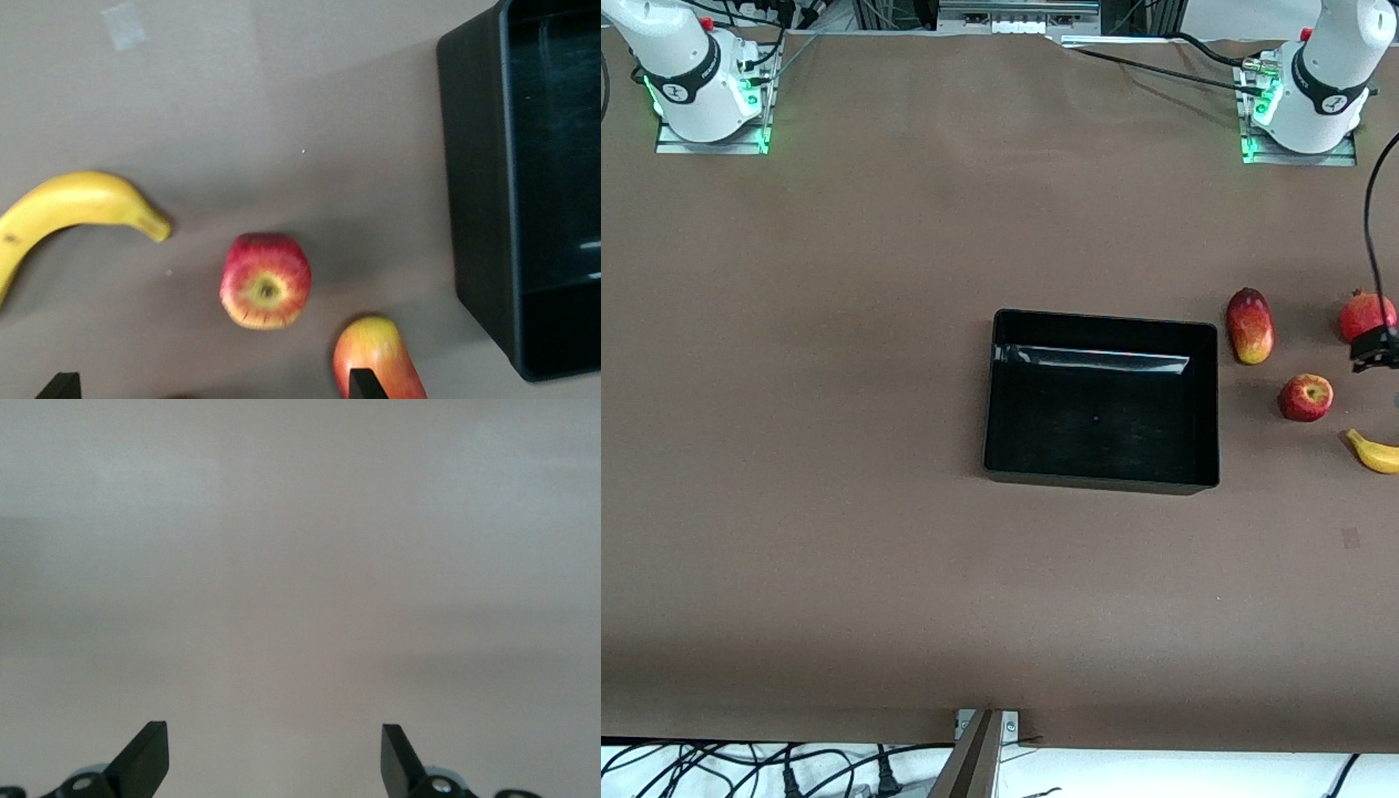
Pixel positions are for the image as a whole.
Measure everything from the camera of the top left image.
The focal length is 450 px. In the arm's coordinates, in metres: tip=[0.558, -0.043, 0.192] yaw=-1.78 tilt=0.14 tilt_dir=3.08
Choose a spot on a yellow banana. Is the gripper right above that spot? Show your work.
Yellow banana: pixel (45, 232)
Spot straight below the gripper: (228, 231)
Error right in the image ≈ -0.131 m
Error up in the image ≈ 0.012 m
Image right, in the arm's axes = (cos(yaw), sin(yaw)) = (cos(-1.78), sin(-1.78)) = (-0.208, -0.978)
Image up, in the arm's axes = (-sin(yaw), cos(yaw)) = (0.978, -0.208)
Move = error right · image right + error up · image up = -0.131 · (-0.208, -0.978) + 0.012 · (0.978, -0.208) = (0.039, 0.126) m
Target = tip + move = (0.558, -0.043) + (0.039, 0.126) = (0.597, 0.083) m
Distance to move = √(0.039² + 0.126²) = 0.132 m
Lined up (within 0.02 m)? 0.132 ≥ 0.02, so no
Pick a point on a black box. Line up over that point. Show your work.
Black box: pixel (477, 192)
Spot straight below the gripper: (228, 231)
Error right in the image ≈ 0.172 m
Error up in the image ≈ 0.038 m
Image right, in the arm's axes = (cos(yaw), sin(yaw)) = (cos(-1.78), sin(-1.78)) = (-0.208, -0.978)
Image up, in the arm's axes = (-sin(yaw), cos(yaw)) = (0.978, -0.208)
Move = error right · image right + error up · image up = 0.172 · (-0.208, -0.978) + 0.038 · (0.978, -0.208) = (0.001, -0.176) m
Target = tip + move = (0.558, -0.043) + (0.001, -0.176) = (0.559, -0.219) m
Distance to move = √(0.001² + (-0.176)²) = 0.176 m
Lined up before the move (within 0.02 m)? 0.176 ≥ 0.02, so no
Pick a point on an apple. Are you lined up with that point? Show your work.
Apple: pixel (266, 281)
Spot straight below the gripper: (228, 231)
Error right in the image ≈ 0.026 m
Error up in the image ≈ -0.020 m
Image right, in the arm's axes = (cos(yaw), sin(yaw)) = (cos(-1.78), sin(-1.78)) = (-0.208, -0.978)
Image up, in the arm's axes = (-sin(yaw), cos(yaw)) = (0.978, -0.208)
Move = error right · image right + error up · image up = 0.026 · (-0.208, -0.978) + (-0.020) · (0.978, -0.208) = (-0.025, -0.021) m
Target = tip + move = (0.558, -0.043) + (-0.025, -0.021) = (0.533, -0.064) m
Distance to move = √((-0.025)² + (-0.021)²) = 0.033 m
Lined up (within 0.02 m)? 0.033 ≥ 0.02, so no
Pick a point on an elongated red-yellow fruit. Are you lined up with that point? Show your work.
Elongated red-yellow fruit: pixel (378, 356)
Spot straight below the gripper: (228, 231)
Error right in the image ≈ 0.112 m
Error up in the image ≈ -0.091 m
Image right, in the arm's axes = (cos(yaw), sin(yaw)) = (cos(-1.78), sin(-1.78)) = (-0.208, -0.978)
Image up, in the arm's axes = (-sin(yaw), cos(yaw)) = (0.978, -0.208)
Move = error right · image right + error up · image up = 0.112 · (-0.208, -0.978) + (-0.091) · (0.978, -0.208) = (-0.112, -0.091) m
Target = tip + move = (0.558, -0.043) + (-0.112, -0.091) = (0.446, -0.134) m
Distance to move = √((-0.112)² + (-0.091)²) = 0.144 m
Lined up (within 0.02 m)? 0.144 ≥ 0.02, so no
